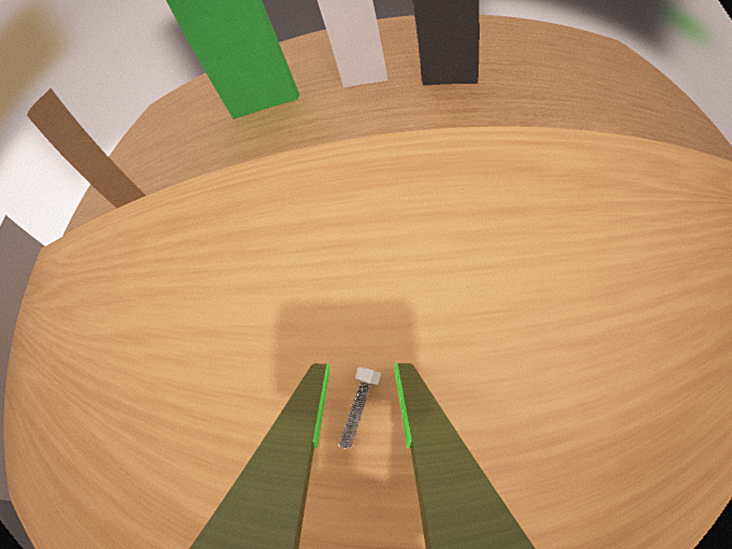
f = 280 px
### How much does the wrist need to advance for the fingertips to be even with the spot at pixel column 653, row 214?
2.3 centimeters

### The distance from the gripper fingertips to the bolt @ column 357, row 405 is what?
1.8 centimeters

### need to line the fingers up with the spot at pixel column 277, row 285, which way, left or right?
left

### How far is it, along the gripper's heading, from the fingertips to the spot at pixel column 302, row 342?
1.8 centimeters

### Could you work out how far sideways the hand must move to line up with the spot at pixel column 302, row 342?
left by 3.0 centimeters

